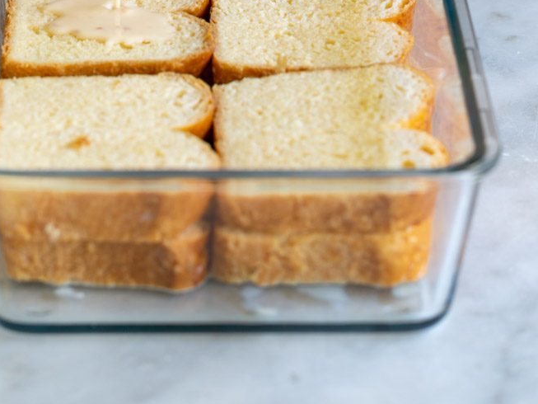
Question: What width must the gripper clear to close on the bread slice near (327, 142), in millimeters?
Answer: About 90 mm across.

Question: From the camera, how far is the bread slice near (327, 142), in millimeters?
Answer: 680 mm.

